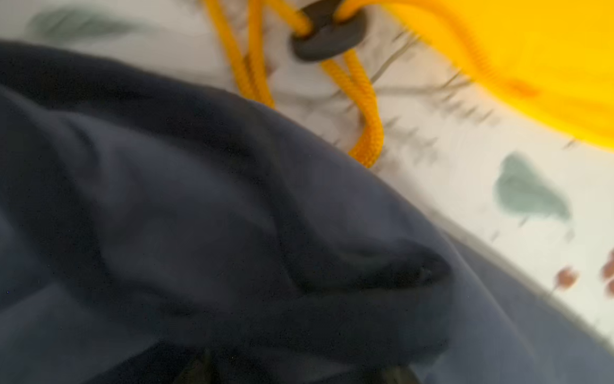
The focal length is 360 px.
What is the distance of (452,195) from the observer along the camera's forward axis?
10.9 centimetres

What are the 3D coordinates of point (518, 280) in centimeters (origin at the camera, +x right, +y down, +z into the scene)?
(6.6, 2.6, 11.5)

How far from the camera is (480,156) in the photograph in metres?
0.110

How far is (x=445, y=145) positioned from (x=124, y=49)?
0.093 m

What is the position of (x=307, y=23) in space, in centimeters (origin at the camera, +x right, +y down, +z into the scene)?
(0.0, -4.3, 9.4)

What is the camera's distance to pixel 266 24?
0.096m

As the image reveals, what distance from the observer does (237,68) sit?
0.095m

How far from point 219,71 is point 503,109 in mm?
87

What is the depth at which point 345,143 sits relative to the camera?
10.2 cm

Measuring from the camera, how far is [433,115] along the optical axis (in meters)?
0.106

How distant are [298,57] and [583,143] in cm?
9.7

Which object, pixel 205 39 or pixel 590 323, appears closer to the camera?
pixel 205 39

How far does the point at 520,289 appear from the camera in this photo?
11.5 cm

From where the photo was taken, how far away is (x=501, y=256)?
11.3 centimetres

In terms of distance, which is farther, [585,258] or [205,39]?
[585,258]

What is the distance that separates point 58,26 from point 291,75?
2.36 inches

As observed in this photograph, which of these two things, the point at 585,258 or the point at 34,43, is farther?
the point at 585,258

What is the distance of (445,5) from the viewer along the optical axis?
0.095 m

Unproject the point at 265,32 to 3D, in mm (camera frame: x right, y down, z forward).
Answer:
(-12, -41, 96)

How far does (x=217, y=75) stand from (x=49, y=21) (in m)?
0.043

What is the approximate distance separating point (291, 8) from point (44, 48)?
64 mm
